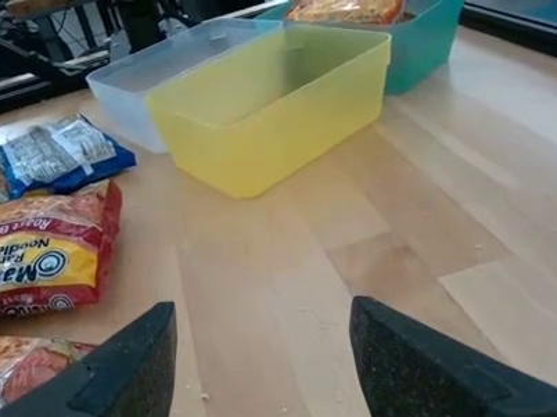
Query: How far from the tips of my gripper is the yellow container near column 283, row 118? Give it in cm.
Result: 24.8 cm
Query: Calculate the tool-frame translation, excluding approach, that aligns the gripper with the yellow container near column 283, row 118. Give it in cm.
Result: Right: 3.5 cm, up: 3.0 cm
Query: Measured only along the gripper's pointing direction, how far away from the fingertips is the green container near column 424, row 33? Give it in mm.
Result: 362 mm
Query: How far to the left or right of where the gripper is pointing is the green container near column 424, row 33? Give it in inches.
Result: Right: 7.1 in
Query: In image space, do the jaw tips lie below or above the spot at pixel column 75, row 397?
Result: Above
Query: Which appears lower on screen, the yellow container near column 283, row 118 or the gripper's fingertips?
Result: The gripper's fingertips
